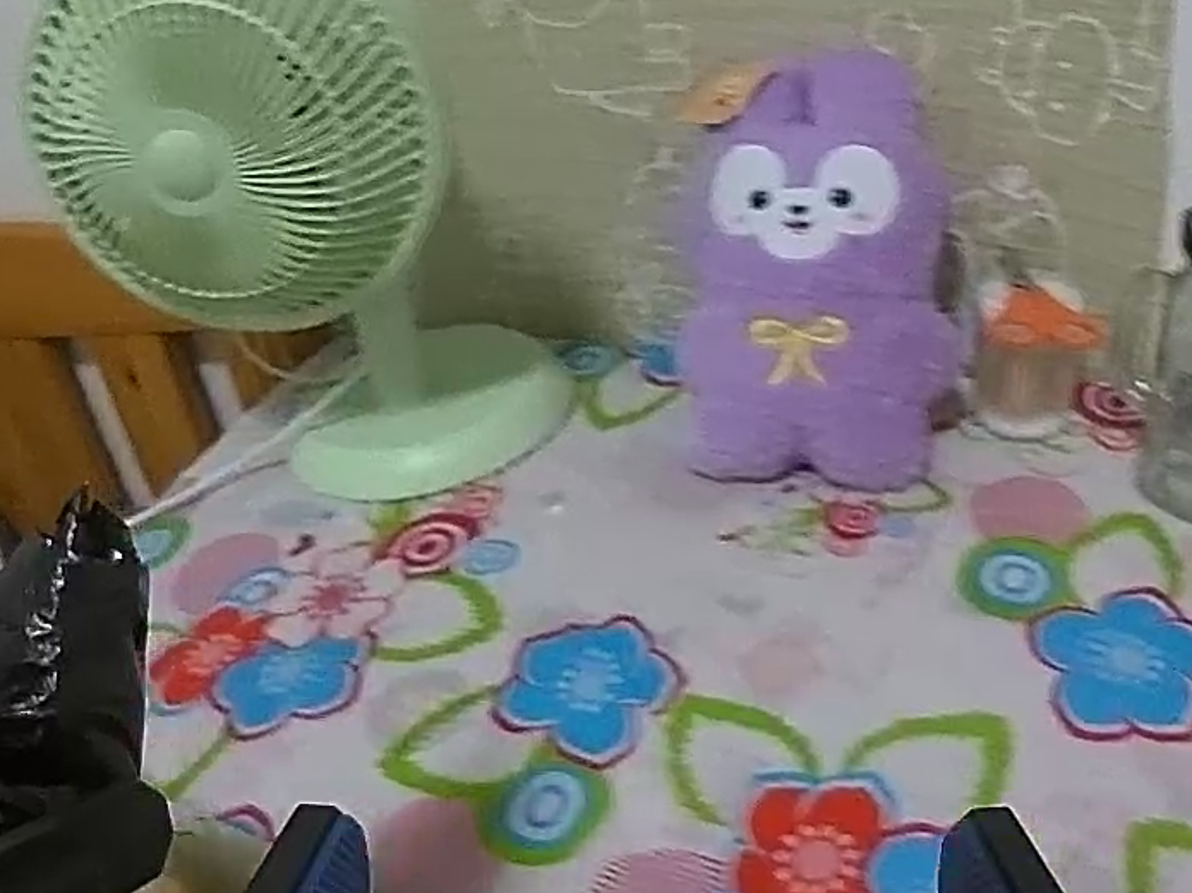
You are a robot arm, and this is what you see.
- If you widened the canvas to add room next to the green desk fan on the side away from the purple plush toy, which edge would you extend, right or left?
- left
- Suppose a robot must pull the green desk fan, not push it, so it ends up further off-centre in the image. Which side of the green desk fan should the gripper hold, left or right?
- left
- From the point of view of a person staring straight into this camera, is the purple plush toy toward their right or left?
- left
